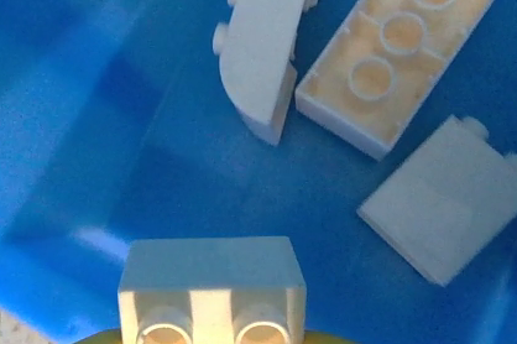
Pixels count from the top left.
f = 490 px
1. Nearer to camera: the white lego brick at pixel (455, 192), or the blue tray?
The blue tray.
2. How far apart, point to point, are the blue tray at pixel (15, 81) and the white lego brick at pixel (455, 192)?
4.7 inches.
3. Confirm or deny: the white lego brick at pixel (455, 192) is wider than 1 inch. Reply YES or NO.
YES.
